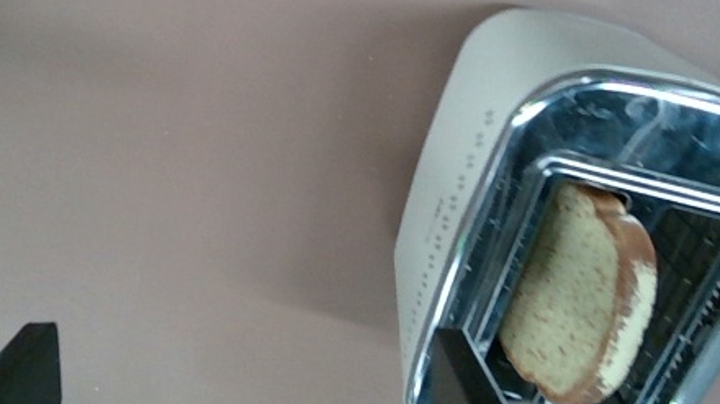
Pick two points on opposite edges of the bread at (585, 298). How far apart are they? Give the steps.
Real span ~ 10.6 cm
Edge pixels: (545, 398), (624, 202)
Span in the image = sqrt((624 - 545)**2 + (398 - 202)**2) = 211 px
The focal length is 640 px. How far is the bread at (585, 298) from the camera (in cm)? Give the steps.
Depth = focal length * real span / span in the image = 640 * 10.6 / 211 = 32.2 cm
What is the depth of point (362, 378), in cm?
57.8
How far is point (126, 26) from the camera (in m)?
0.488
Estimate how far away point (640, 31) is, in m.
0.450
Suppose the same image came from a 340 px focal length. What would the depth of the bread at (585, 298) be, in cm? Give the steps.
Depth = focal length * real span / span in the image = 340 * 10.6 / 211 = 17.1 cm
